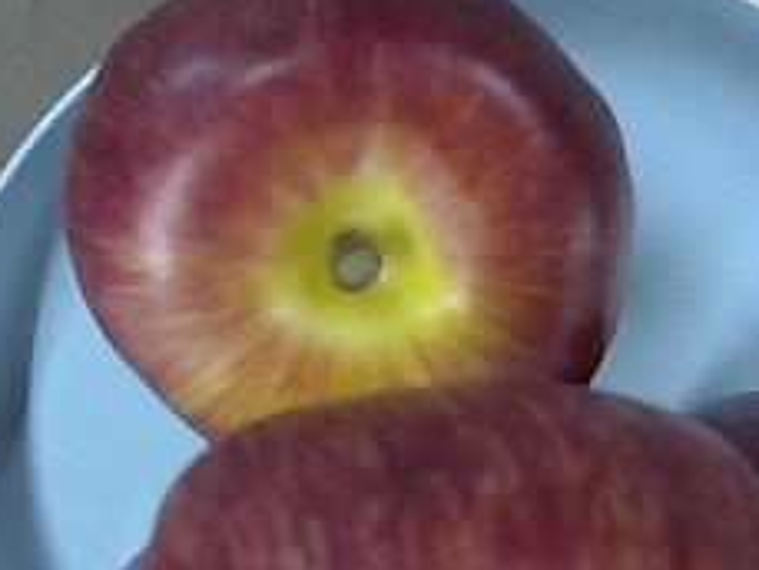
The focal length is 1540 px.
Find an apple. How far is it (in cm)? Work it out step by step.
Location: (346, 183)
Opposite edges: (65, 218), (619, 132)
Size in pixels = sqrt((619 - 65)^2 + (218 - 132)^2) = 561 px
True size ≈ 7.2 cm
Distance from the camera = focal length * true size / size in pixels = 1540 * 7.2 / 561 = 19.8 cm
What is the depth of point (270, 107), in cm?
18.8
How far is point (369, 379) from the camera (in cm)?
19.0
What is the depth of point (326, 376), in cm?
19.1
